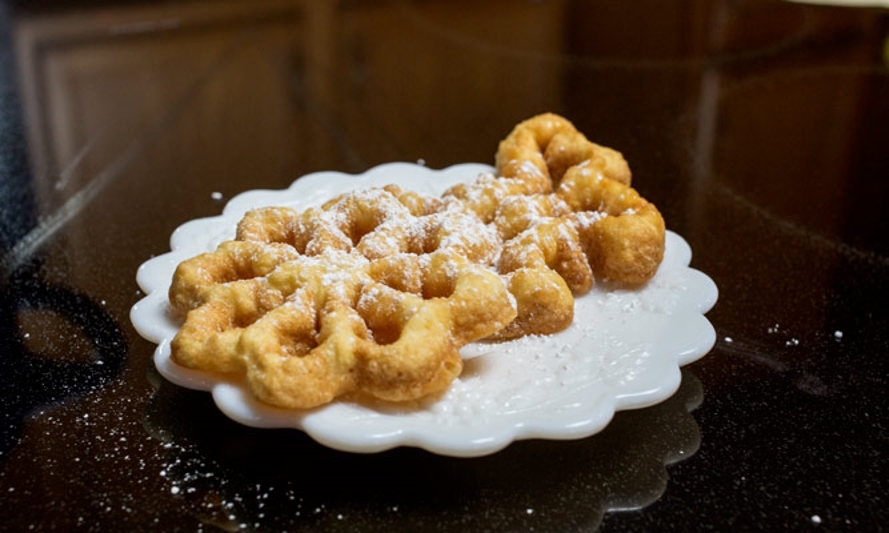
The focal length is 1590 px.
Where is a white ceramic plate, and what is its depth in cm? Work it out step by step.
Pixel: (491, 375)
Edges: (131, 315), (703, 355)
Apparent size = sqrt((703 - 131)^2 + (355 - 315)^2) = 573 px
True size ≈ 20.3 cm
Depth = focal length * true size / apparent size = 1590 * 20.3 / 573 = 56.3 cm
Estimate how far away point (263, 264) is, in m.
0.596
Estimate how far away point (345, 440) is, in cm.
52.1
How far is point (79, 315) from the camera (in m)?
0.637
